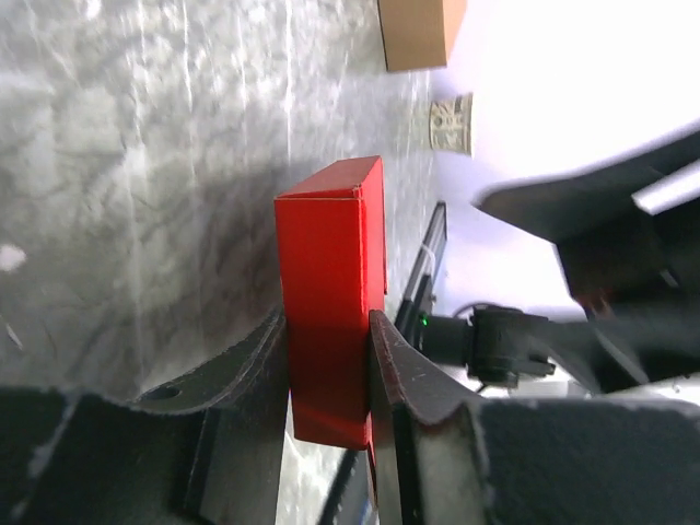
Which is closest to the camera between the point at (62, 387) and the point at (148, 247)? The point at (62, 387)
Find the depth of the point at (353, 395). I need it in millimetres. 132 millimetres
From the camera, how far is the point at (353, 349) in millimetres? 127 millimetres
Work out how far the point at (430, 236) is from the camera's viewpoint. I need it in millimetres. 639 millimetres
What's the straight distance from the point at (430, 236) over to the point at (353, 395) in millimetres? 527 millimetres
